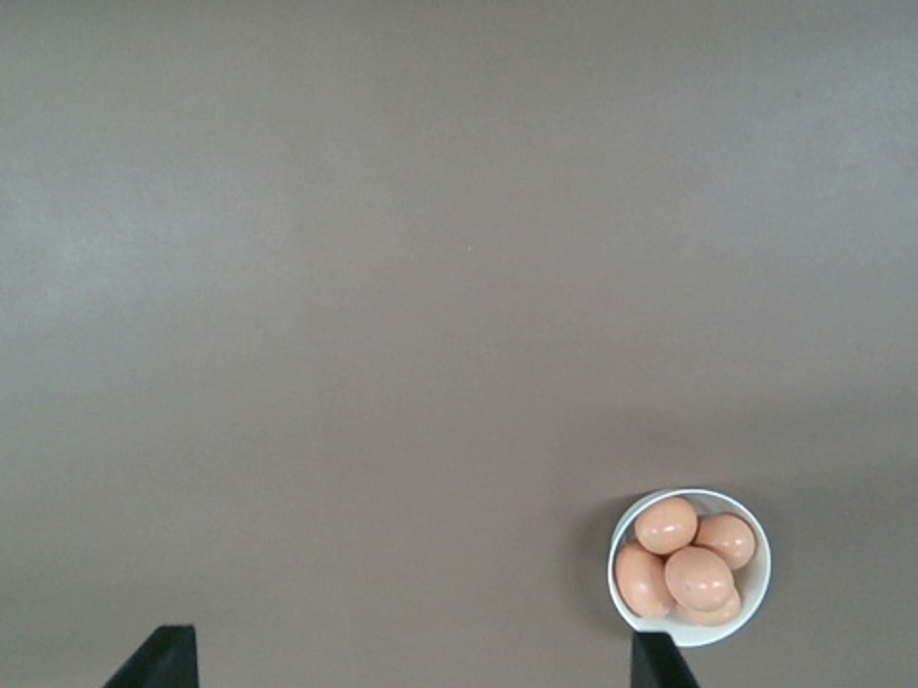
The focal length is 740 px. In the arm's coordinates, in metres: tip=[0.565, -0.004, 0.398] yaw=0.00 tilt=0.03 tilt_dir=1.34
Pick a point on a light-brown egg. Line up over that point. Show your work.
Light-brown egg: at (725, 536)
Spot straight below the gripper: (446, 410)
Offset right in the picture ≈ 0.201 m
Offset up in the picture ≈ -0.088 m
Picture right, in the arm's axes = (cos(yaw), sin(yaw)) = (cos(0.00), sin(0.00)) = (1.000, 0.000)
Picture up, in the arm's axes = (-sin(yaw), cos(yaw)) = (0.000, 1.000)
Move = offset right · picture right + offset up · picture up = 0.201 · (1.000, 0.000) + (-0.088) · (0.000, 1.000) = (0.201, -0.088) m
Target = tip + move = (0.565, -0.004) + (0.201, -0.088) = (0.766, -0.092) m
Length of the move = √(0.201² + (-0.088)²) = 0.219 m
Already lined up (within 0.02 m)? 0.219 ≥ 0.02, so no
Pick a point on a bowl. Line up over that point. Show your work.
Bowl: at (708, 503)
Spot straight below the gripper: (446, 410)
Offset right in the picture ≈ 0.195 m
Offset up in the picture ≈ -0.070 m
Picture right, in the arm's axes = (cos(yaw), sin(yaw)) = (cos(0.00), sin(0.00)) = (1.000, 0.000)
Picture up, in the arm's axes = (-sin(yaw), cos(yaw)) = (0.000, 1.000)
Move = offset right · picture right + offset up · picture up = 0.195 · (1.000, 0.000) + (-0.070) · (0.000, 1.000) = (0.195, -0.070) m
Target = tip + move = (0.565, -0.004) + (0.195, -0.070) = (0.760, -0.074) m
Length of the move = √(0.195² + (-0.070)²) = 0.207 m
Already lined up (within 0.02 m)? 0.207 ≥ 0.02, so no
